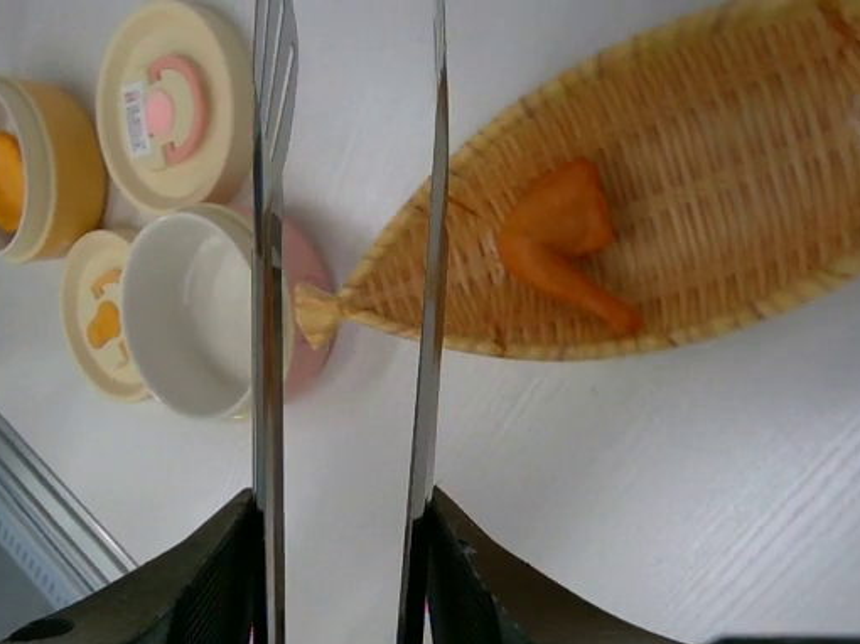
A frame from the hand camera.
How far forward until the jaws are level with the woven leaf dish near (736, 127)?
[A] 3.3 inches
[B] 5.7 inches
B
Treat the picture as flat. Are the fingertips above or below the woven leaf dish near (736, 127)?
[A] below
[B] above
A
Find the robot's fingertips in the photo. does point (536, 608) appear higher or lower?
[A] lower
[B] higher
A
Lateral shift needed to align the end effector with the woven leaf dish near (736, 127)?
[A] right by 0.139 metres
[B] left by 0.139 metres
A
